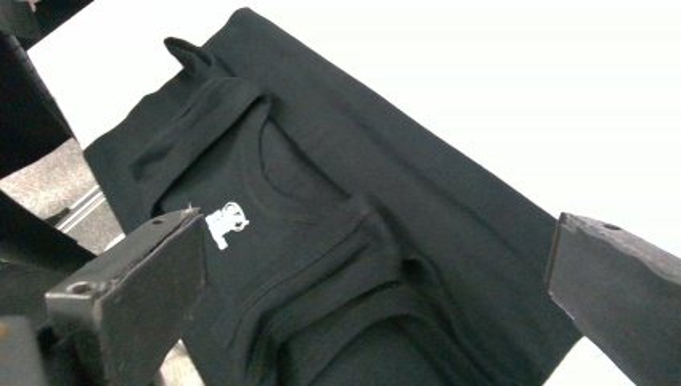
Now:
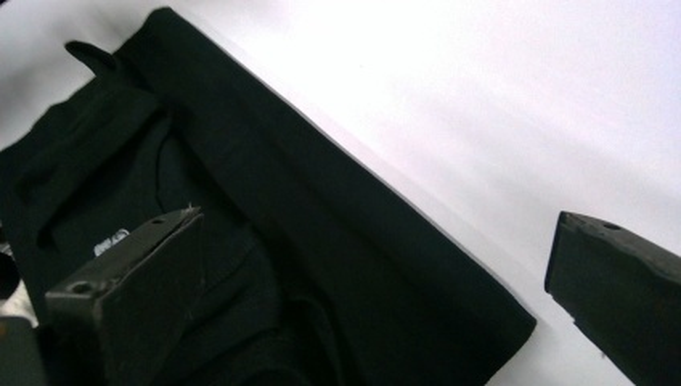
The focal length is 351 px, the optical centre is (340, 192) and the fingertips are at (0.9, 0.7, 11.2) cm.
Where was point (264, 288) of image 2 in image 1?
[381, 247]
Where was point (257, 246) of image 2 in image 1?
[372, 212]
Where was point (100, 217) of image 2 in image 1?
[207, 192]
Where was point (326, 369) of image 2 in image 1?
[439, 319]
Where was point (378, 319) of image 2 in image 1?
[481, 277]
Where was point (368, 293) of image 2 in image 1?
[470, 255]
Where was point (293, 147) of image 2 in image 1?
[385, 130]
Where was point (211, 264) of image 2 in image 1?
[328, 227]
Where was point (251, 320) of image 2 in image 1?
[372, 275]
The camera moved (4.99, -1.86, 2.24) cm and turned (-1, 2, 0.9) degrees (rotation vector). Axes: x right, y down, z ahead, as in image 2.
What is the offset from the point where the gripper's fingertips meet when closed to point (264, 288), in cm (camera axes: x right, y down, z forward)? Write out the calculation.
In image 1: (381, 247)
Lens distortion: small
Corrected for the turn = (381, 247) rotated by (1, -2, -0.9) degrees = (369, 240)
Shift in x = 369 - 264 = 105 px
Pixels from centre = 369 - 340 = 29 px
Depth = (focal length × move right - pixels from centre × move ahead) / shift = (351 × 4.99 - 29 × 2.24) / 105 = (1751.49 - 64.96) / 105 = 1686.53 / 105 = 16.1 cm
Right of the camera = (x - centre x) × depth / focal length = (264 - 340) × 16.1 / 351 = -3.5 cm
Down from the camera = (y - centre y) × depth / focal length = (288 - 192) × 16.1 / 351 = 4.4 cm
From the fingertips = (right, down, depth) - fingertips = (-3.5, 4.4, 16.1) - (0.9, 0.7, 11.2) = (-4.4, 3.7, 4.9) cm
Would closing now pinch that exact spot? no
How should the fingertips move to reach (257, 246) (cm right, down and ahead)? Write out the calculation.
In image 1: (372, 212)
Lens distortion: small
Corrected for the turn = (372, 212) rotated by (1, -2, -0.9) degrees = (360, 205)
Shift in x = 360 - 257 = 103 px
Pixels from centre = 360 - 340 = 20 px
Depth = (focal length × move right - pixels from centre × move ahead) / shift = (351 × 4.99 - 20 × 2.24) / 103 = (1751.49 - 44.8) / 103 = 1706.69 / 103 = 16.6 cm
Right of the camera = (x - centre x) × depth / focal length = (257 - 340) × 16.6 / 351 = -3.9 cm
Down from the camera = (y - centre y) × depth / focal length = (246 - 192) × 16.6 / 351 = 2.6 cm
From the fingertips = (right, down, depth) - fingertips = (-3.9, 2.6, 16.6) - (0.9, 0.7, 11.2) = (-4.8, 1.9, 5.4) cm
Would closing now pinch that exact spot? no
